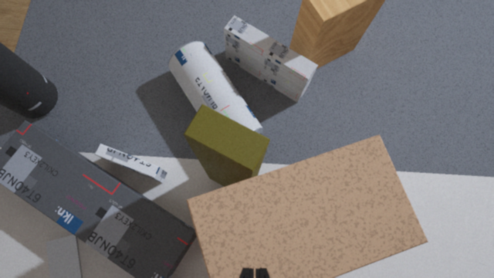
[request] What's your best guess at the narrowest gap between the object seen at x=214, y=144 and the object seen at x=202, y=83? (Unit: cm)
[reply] approx. 0.6 centimeters
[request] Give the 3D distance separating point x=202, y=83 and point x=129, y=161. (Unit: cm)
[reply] approx. 11.6 centimeters
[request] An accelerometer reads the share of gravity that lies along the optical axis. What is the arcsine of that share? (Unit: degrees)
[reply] approx. 75°
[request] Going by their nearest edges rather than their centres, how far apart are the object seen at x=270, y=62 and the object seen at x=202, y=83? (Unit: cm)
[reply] approx. 1.8 centimeters
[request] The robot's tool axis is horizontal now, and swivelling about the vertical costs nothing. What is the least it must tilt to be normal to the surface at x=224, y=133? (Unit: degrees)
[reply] approx. 90°
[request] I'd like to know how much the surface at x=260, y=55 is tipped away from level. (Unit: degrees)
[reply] approx. 89°
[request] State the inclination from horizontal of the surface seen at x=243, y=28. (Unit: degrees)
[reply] approx. 0°
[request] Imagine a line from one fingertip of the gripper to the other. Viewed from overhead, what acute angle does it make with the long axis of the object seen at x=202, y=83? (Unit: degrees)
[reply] approx. 56°
